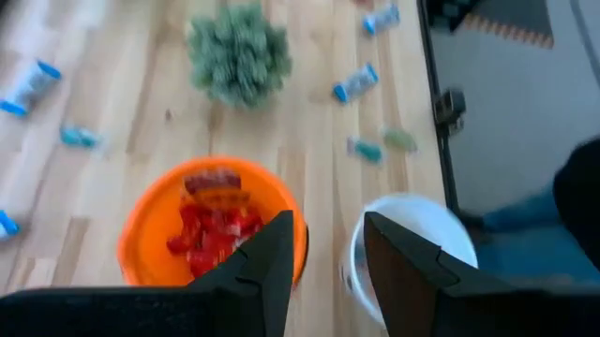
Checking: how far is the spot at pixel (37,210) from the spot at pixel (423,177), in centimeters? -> 55.0 cm
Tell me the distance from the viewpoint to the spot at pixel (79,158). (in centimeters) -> 41.8 cm
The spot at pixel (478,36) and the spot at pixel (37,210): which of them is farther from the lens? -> the spot at pixel (478,36)
